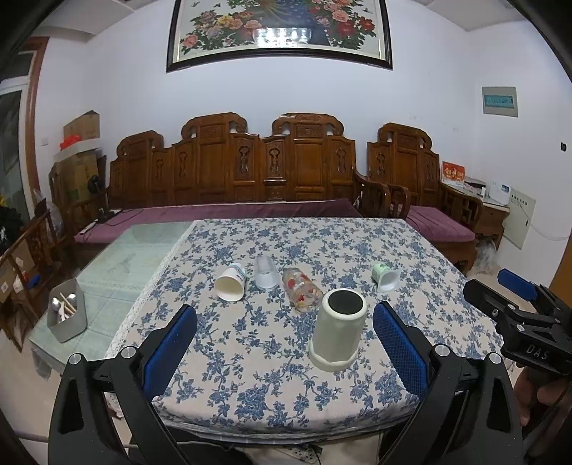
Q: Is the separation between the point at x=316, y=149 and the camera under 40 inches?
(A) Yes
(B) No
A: B
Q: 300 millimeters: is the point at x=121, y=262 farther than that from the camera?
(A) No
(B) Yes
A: B
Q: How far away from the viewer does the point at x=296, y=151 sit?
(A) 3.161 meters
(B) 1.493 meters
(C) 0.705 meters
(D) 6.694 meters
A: B
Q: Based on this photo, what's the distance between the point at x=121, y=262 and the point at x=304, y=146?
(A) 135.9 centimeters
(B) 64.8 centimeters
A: A
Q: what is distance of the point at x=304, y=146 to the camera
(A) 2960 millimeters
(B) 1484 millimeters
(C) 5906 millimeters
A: B
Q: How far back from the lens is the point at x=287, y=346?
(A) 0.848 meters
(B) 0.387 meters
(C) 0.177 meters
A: B
